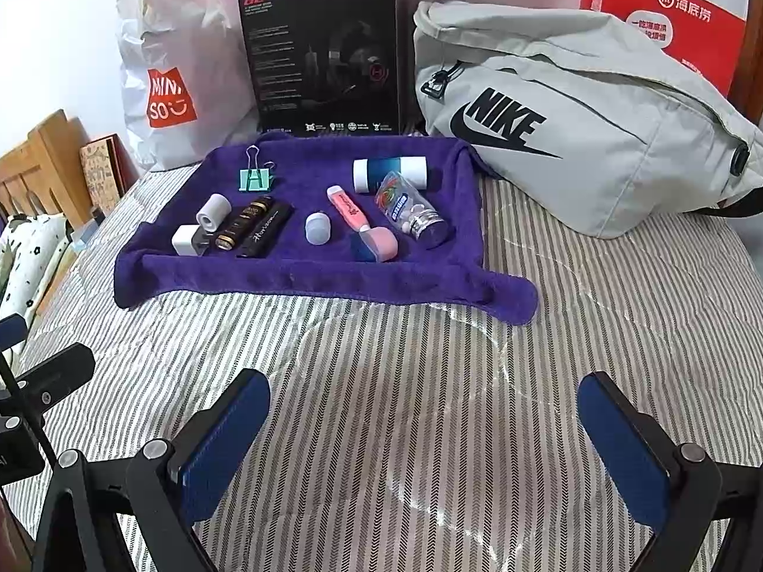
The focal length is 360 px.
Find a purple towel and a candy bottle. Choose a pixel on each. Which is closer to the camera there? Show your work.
Purple towel: at (322, 280), depth ≈ 27.1 cm
Candy bottle: at (413, 213), depth ≈ 30.8 cm
Depths: 27.1 < 30.8
Answer: purple towel
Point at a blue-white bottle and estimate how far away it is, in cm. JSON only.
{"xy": [392, 179], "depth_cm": 33.2}
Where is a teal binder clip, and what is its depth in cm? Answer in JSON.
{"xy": [253, 178], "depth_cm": 38.0}
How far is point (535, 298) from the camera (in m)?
0.25
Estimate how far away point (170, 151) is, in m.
0.41
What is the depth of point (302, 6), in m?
0.34
